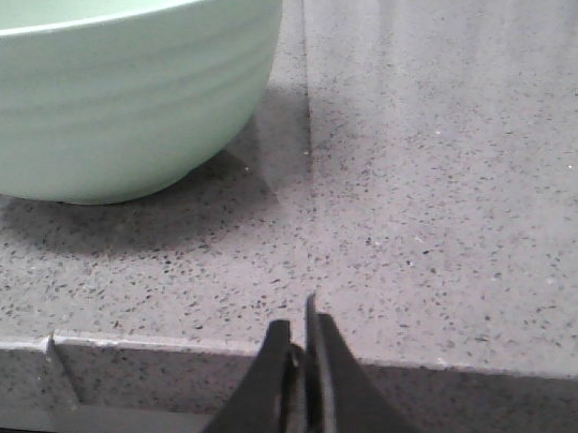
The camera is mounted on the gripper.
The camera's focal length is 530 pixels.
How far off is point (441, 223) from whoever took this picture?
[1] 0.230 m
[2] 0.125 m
[1]
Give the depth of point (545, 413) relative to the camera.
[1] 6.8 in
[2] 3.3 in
[1]
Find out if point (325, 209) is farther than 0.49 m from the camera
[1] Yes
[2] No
[2]
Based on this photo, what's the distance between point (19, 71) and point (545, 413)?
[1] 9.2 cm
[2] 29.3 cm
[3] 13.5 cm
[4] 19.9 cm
[4]
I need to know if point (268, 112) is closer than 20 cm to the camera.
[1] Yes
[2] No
[2]
